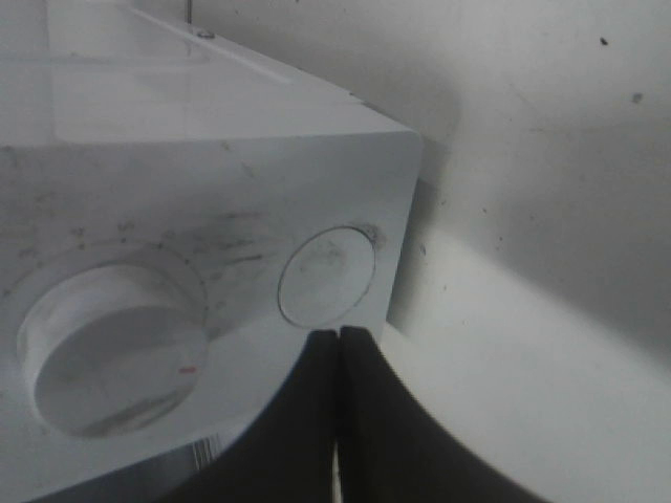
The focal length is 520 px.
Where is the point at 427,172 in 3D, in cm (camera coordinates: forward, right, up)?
(18.2, 3.2, 2.1)

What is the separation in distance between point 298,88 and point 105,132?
0.284 feet

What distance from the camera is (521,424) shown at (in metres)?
0.166

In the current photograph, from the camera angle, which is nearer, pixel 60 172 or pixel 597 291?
pixel 60 172

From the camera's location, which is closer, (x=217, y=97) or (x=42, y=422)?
(x=42, y=422)

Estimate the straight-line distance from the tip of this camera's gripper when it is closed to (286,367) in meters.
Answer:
0.049

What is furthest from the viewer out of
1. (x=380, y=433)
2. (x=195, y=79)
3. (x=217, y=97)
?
(x=195, y=79)

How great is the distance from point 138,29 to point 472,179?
0.637 feet

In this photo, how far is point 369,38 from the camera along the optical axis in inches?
7.78

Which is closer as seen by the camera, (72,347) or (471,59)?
(72,347)

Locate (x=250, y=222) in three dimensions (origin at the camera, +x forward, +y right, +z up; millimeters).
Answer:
(133, -22, 2)

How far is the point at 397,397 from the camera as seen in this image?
86 mm

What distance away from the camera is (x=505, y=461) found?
0.173 m

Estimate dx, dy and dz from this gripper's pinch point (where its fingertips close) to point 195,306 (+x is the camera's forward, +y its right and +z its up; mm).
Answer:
(13, -36, 12)

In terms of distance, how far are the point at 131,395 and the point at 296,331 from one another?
5.5 centimetres

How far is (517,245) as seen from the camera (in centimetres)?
15.6

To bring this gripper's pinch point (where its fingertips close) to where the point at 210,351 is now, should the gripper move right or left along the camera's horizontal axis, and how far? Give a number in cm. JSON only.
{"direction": "left", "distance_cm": 3.5}

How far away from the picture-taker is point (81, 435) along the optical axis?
0.372 feet

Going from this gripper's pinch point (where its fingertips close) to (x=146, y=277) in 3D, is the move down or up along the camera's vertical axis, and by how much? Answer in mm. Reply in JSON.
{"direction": "up", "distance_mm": 21}

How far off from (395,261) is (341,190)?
0.039m

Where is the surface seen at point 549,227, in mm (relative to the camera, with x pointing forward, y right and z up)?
(146, 59, 1)

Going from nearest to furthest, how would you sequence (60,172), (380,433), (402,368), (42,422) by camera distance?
(380,433)
(60,172)
(42,422)
(402,368)

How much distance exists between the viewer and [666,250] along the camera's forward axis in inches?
4.81

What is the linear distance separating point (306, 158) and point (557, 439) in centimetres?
11.0

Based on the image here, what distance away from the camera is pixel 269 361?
0.159m

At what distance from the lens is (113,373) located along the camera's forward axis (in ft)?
0.364
